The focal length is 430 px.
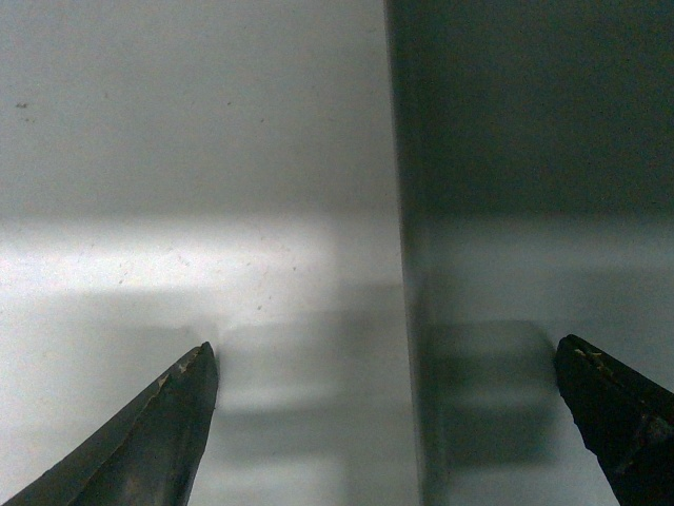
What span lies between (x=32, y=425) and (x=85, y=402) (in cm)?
1.3

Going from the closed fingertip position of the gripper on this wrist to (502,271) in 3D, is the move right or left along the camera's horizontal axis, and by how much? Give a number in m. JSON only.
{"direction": "right", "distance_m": 0.031}

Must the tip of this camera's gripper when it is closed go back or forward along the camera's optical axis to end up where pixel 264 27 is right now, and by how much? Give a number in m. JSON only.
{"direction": "forward", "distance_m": 0.023}

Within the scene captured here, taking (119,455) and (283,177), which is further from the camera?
(283,177)

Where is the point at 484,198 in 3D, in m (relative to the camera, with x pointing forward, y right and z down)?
(0.114, 0.037, -0.017)

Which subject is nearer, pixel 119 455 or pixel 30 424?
pixel 119 455

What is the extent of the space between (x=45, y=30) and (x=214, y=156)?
0.061 meters

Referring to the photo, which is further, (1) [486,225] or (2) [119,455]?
(1) [486,225]

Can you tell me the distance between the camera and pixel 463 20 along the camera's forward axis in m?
0.124

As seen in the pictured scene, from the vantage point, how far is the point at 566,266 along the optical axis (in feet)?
0.358

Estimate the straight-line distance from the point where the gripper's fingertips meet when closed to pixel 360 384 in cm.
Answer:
0.9

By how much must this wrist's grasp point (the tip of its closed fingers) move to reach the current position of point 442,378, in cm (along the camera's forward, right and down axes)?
(0.4, 1.5, 0.6)

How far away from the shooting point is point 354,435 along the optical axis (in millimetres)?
101

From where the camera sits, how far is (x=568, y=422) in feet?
0.335

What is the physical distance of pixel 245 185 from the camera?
113mm

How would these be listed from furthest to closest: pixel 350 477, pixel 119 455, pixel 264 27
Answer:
1. pixel 264 27
2. pixel 350 477
3. pixel 119 455

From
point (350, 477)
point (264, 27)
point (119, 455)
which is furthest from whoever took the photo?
point (264, 27)

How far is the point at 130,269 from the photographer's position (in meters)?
0.108

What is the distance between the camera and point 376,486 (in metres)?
0.100

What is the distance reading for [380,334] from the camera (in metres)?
0.106

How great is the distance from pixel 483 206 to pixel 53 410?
0.389 ft

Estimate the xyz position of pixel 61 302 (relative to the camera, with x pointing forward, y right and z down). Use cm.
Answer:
(10.6, -7.1, 1.0)

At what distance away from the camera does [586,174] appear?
0.117 m

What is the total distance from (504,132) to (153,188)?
97 mm

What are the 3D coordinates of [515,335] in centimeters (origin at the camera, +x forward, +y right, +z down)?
(10.5, 4.2, 1.8)

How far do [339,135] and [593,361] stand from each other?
82 mm
